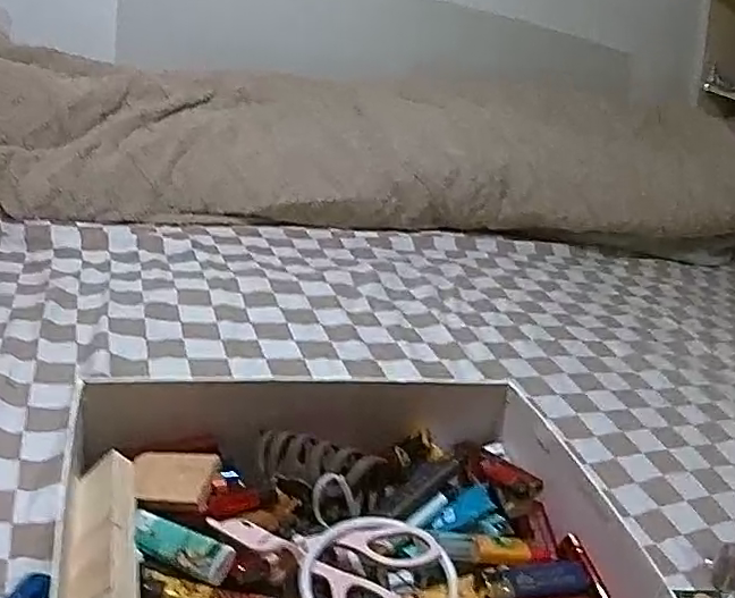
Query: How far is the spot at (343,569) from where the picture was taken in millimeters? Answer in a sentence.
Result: The camera is 340 millimeters from the spot at (343,569).
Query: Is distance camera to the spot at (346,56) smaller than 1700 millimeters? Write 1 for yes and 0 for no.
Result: 1
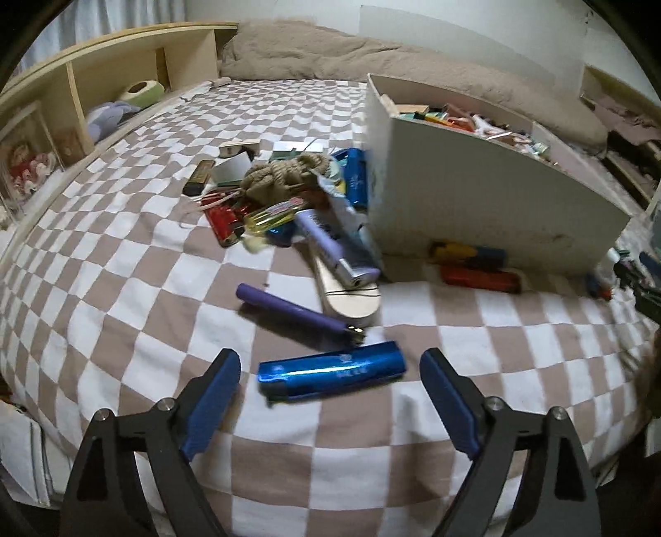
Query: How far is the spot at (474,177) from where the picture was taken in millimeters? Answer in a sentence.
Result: The camera is 140 millimeters from the spot at (474,177).
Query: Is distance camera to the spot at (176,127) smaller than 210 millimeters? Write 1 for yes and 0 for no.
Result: 0
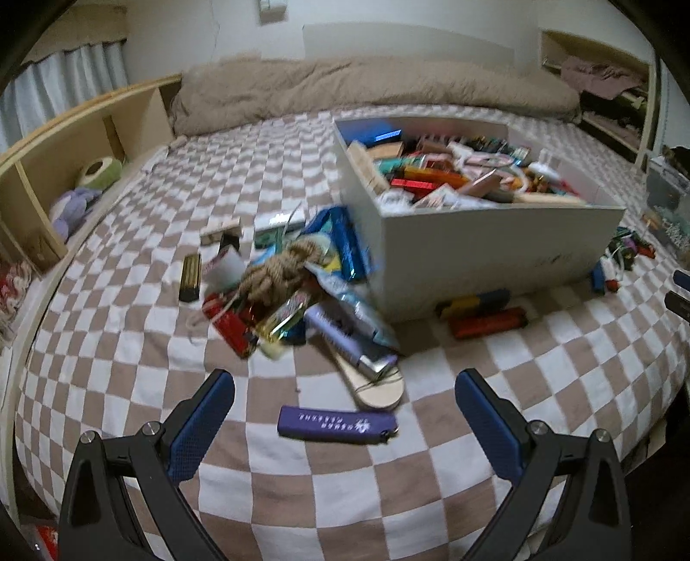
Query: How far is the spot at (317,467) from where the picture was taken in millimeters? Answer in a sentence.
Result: The camera is 145 millimeters from the spot at (317,467).
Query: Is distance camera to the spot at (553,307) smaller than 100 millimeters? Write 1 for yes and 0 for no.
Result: 0
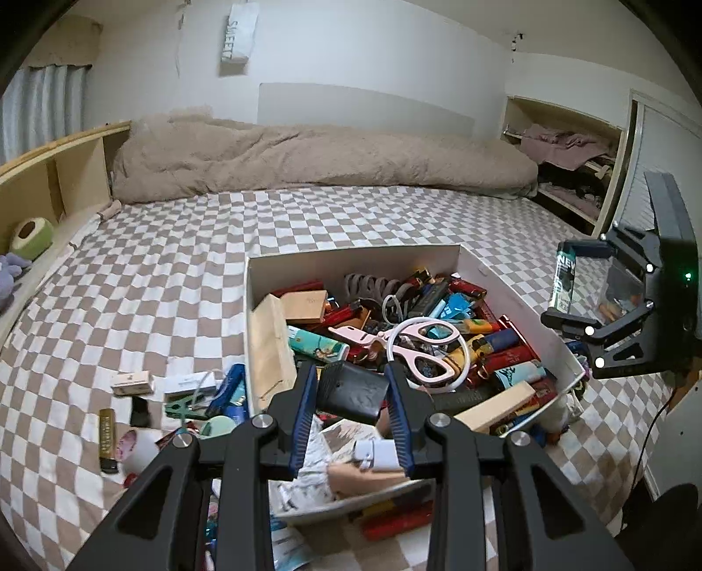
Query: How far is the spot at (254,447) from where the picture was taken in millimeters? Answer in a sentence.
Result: The camera is 61 millimeters from the spot at (254,447).
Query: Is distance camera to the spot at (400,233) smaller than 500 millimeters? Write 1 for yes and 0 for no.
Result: 0
